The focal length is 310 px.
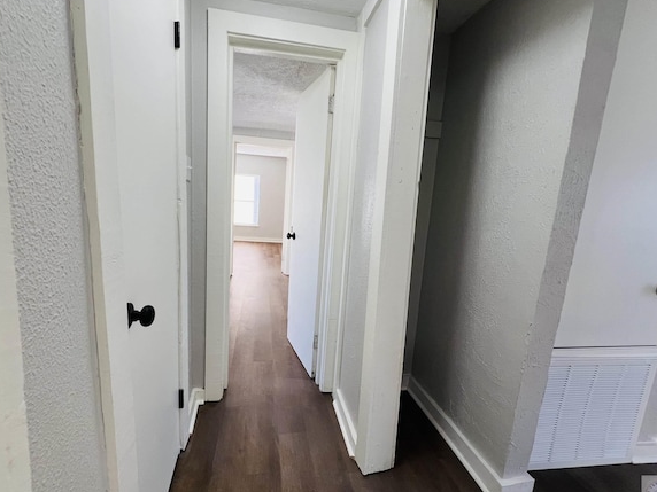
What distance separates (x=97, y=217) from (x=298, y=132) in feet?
7.20

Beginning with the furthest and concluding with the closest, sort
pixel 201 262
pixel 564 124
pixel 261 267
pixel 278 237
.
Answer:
pixel 278 237, pixel 261 267, pixel 201 262, pixel 564 124

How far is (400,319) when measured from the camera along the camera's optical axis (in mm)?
1336

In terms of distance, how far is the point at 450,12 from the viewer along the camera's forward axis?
62.6 inches

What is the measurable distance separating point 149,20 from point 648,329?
7.64ft

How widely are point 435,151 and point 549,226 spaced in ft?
3.06

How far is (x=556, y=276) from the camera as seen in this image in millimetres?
1184

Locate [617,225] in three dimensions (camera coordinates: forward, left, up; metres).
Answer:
(1.33, -1.21, 0.09)

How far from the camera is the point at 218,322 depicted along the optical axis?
177cm

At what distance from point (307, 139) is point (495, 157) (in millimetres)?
1298

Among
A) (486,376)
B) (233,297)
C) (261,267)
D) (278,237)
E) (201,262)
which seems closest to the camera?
(486,376)

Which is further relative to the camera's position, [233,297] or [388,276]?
[233,297]

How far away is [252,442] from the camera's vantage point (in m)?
1.57

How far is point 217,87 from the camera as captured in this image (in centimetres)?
155

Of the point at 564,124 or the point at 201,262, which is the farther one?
the point at 201,262

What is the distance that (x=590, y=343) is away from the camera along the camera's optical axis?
4.67 feet

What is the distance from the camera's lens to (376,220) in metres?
1.33

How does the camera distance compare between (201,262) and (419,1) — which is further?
(201,262)

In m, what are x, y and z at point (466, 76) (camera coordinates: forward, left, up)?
(1.65, -0.74, 0.92)

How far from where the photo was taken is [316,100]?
2.05 m

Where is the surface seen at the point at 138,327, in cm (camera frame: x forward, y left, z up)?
(87, 55, -24)

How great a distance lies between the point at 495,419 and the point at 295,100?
123 inches

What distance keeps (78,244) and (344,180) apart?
1441 millimetres
